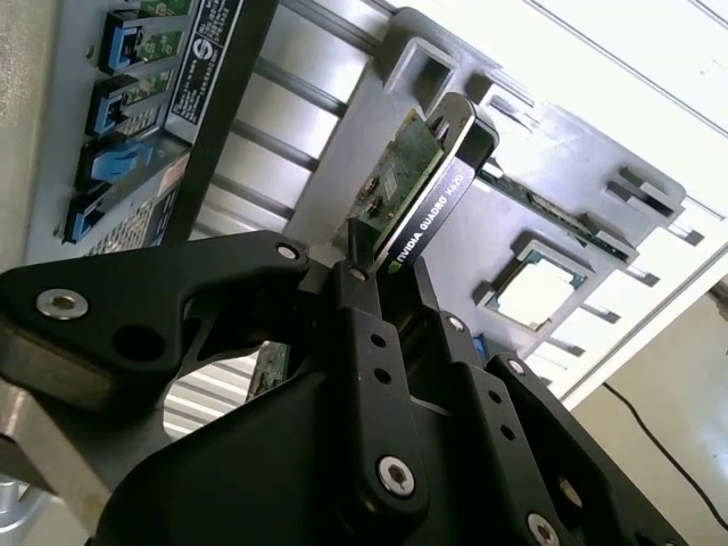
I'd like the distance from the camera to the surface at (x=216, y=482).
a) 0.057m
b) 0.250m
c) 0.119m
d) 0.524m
a)

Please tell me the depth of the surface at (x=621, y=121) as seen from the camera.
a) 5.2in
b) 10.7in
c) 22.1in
b)

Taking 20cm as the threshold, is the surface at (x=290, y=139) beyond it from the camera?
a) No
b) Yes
b)

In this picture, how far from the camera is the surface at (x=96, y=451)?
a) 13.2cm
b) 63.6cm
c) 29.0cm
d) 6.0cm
d)

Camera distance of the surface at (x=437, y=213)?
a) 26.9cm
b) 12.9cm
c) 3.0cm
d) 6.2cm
b)

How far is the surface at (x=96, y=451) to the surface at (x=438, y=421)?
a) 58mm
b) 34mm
a)

